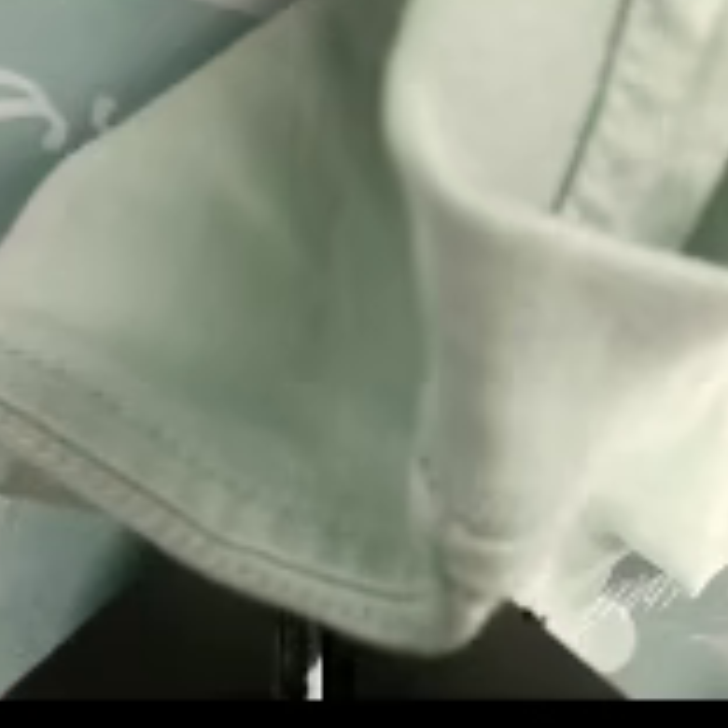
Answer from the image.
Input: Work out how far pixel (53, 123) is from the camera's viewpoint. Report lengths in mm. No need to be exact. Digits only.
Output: 149
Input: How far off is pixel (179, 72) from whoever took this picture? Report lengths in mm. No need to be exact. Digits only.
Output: 158
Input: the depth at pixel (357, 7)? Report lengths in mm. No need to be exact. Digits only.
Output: 168
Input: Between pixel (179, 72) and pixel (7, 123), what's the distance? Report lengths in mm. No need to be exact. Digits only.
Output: 26
